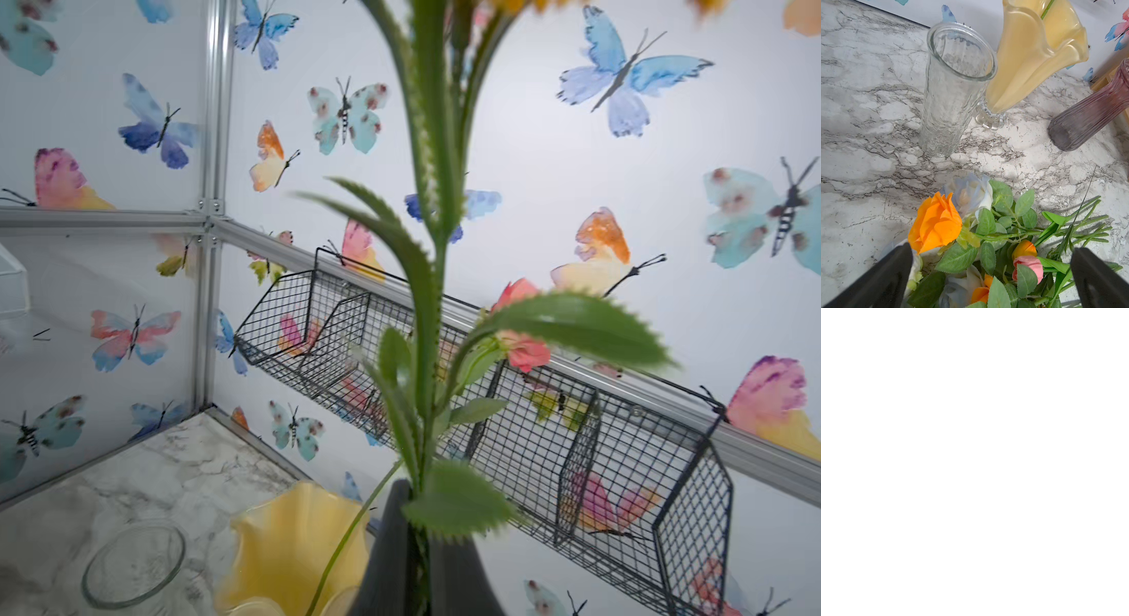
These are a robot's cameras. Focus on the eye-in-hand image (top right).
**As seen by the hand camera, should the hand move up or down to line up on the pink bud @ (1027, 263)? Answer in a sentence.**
The gripper should go down.

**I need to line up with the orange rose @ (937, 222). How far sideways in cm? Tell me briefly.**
Best guess: 5.9 centimetres left.

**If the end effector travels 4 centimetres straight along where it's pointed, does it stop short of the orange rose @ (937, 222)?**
Yes.

